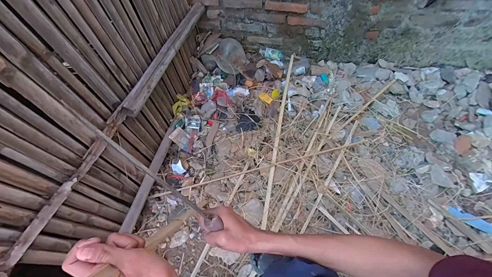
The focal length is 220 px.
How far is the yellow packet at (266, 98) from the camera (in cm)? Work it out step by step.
Endpoints: (260, 93), (271, 102)
Actual span ≈ 7.5 cm
Apparent span = √((271 − 260)² + (102 − 93)²) = 14 px
Distance = focal length × actual span ÷ apparent span = 220 × 7.5 ÷ 14 = 117.9 cm
